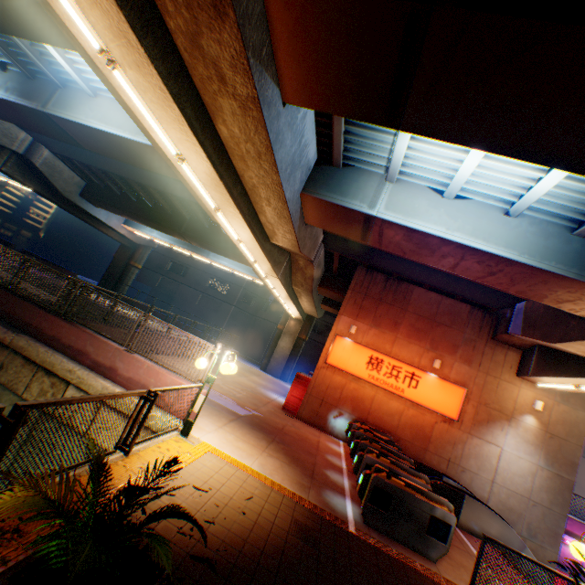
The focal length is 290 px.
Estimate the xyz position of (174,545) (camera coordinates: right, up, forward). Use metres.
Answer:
(-1.55, -3.32, 3.84)

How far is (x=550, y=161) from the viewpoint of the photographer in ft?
16.6

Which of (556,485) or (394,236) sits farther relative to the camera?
(556,485)

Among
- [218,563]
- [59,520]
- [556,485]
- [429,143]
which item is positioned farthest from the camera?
[556,485]

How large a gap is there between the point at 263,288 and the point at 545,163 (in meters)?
41.4

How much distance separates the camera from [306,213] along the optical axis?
10.7 m

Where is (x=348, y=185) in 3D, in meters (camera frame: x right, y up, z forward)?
(1.80, 3.43, 9.35)

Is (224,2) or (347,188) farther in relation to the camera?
(347,188)

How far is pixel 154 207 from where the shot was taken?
23.7 metres

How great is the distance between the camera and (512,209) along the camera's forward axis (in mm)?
8102

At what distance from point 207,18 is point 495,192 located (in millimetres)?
8075

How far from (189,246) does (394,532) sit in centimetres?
2705

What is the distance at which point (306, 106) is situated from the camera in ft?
20.2

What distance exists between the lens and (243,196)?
29.9 ft

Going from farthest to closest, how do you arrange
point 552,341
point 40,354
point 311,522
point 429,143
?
point 552,341 → point 40,354 → point 429,143 → point 311,522

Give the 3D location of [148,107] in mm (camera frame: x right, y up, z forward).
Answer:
(-2915, 3747, 5922)

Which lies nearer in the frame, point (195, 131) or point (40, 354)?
point (195, 131)

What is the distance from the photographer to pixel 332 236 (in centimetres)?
1731

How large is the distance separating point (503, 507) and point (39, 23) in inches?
909

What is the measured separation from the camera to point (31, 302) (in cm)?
953

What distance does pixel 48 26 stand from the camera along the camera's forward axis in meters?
7.19

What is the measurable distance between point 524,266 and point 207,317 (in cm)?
4003

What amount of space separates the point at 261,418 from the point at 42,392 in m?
7.21
